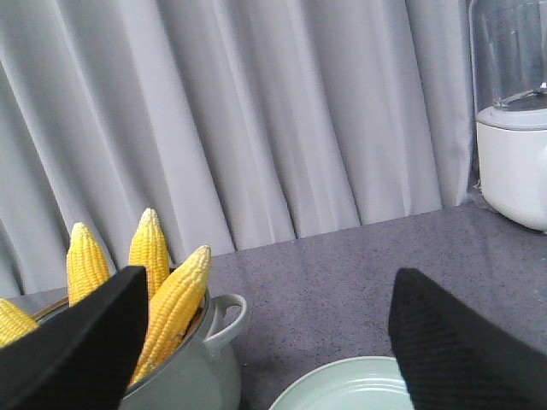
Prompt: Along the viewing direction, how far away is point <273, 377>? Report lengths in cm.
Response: About 48.9 centimetres.

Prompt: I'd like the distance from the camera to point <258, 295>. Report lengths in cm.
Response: About 67.2 centimetres.

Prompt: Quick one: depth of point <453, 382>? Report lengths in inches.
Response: About 3.3 inches.

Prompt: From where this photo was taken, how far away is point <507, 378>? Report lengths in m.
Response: About 0.068 metres.

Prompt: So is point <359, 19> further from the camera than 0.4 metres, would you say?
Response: Yes.

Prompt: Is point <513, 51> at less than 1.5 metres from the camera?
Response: Yes.

